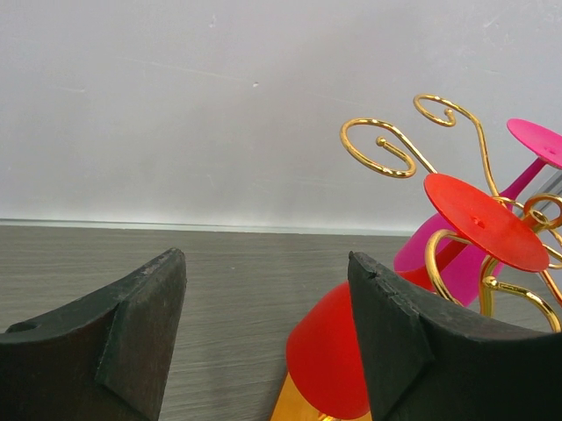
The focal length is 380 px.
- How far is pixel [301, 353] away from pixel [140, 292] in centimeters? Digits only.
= 19.5
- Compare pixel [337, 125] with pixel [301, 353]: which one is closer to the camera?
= pixel [301, 353]
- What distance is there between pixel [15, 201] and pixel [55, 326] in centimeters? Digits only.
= 50.2
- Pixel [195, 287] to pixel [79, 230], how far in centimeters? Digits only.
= 17.4
